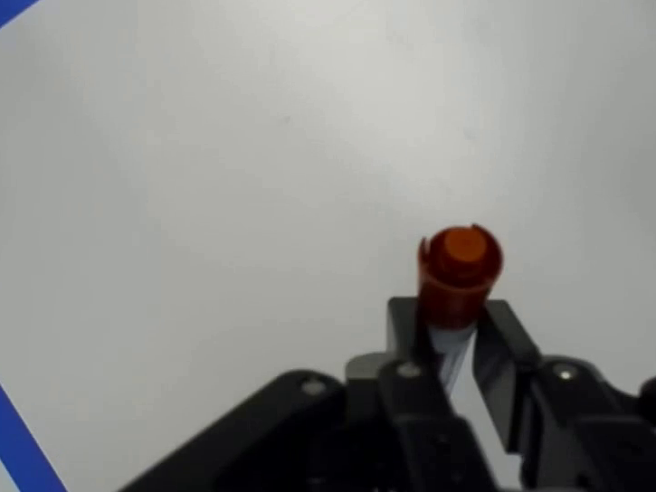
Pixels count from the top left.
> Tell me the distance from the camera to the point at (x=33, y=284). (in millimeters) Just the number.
407
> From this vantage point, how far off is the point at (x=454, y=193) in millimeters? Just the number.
395
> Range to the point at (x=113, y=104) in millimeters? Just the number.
420
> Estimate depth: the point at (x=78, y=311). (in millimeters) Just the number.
403
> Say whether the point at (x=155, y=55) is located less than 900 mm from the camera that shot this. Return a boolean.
true
